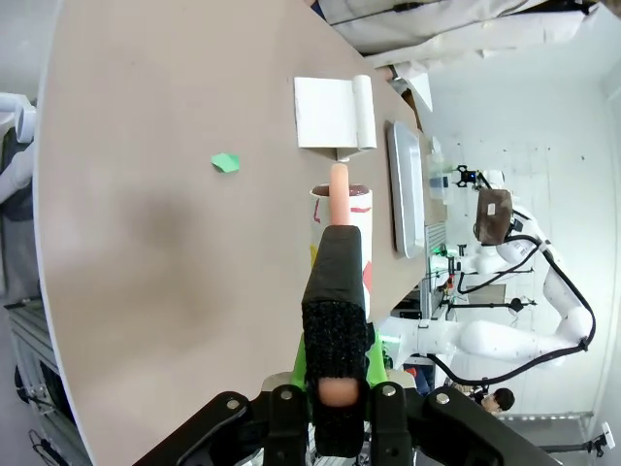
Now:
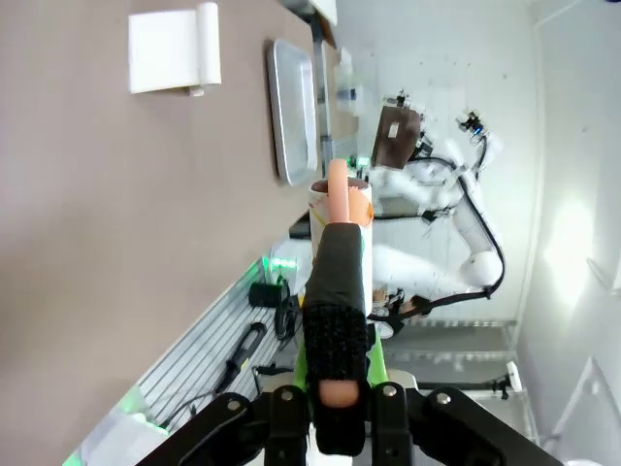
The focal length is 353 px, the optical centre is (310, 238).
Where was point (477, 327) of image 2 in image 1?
[554, 420]
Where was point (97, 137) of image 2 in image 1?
[272, 177]
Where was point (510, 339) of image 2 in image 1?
[586, 430]
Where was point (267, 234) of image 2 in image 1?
[384, 301]
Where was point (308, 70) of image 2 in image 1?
[416, 152]
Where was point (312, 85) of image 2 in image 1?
[421, 167]
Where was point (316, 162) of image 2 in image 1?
[423, 242]
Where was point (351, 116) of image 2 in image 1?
[442, 203]
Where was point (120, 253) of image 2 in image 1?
[280, 288]
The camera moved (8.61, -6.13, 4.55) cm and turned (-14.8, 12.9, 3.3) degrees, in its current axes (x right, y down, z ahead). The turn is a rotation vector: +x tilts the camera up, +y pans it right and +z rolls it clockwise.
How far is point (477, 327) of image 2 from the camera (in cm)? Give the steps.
Match in image 1: (554, 420)
Lens distortion: too large to triangulate
Estimated depth ~ 405.2 cm
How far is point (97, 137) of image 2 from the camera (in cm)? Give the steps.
Match in image 1: (272, 177)
Lens distortion: too large to triangulate
Estimated depth ~ 31.8 cm
